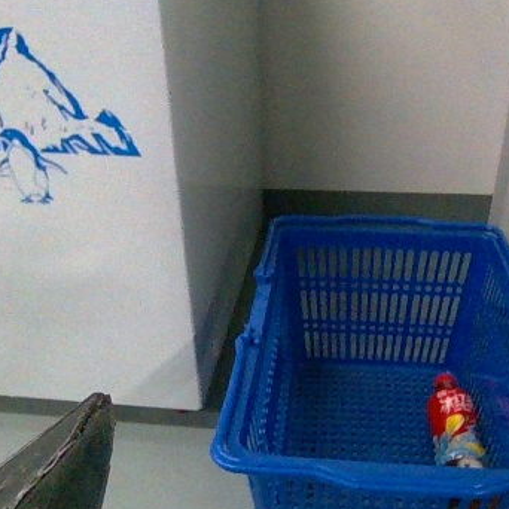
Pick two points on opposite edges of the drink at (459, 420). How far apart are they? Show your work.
Real size: about 5.8 cm
Edges: (430, 426), (476, 418)
Size in pixels = sqrt((476 - 430)^2 + (426 - 418)^2) = 47 px
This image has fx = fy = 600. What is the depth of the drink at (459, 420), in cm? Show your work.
Depth = focal length * real size / size in pixels = 600 * 5.8 / 47 = 74.0 cm
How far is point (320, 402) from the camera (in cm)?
83.6
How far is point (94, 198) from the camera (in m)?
0.600
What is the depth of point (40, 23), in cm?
51.5
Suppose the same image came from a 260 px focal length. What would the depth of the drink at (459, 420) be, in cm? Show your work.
Depth = focal length * real size / size in pixels = 260 * 5.8 / 47 = 32.1 cm
